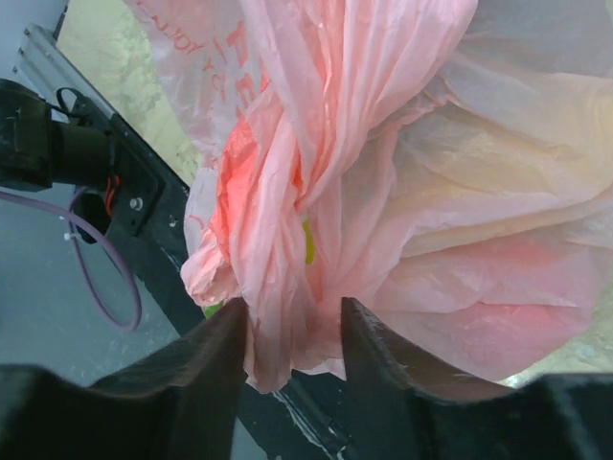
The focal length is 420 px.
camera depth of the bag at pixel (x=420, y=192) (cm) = 18
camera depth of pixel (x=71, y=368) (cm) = 50
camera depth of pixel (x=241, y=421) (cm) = 34
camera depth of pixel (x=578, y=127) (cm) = 19
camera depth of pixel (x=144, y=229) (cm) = 42
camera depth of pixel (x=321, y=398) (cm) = 30
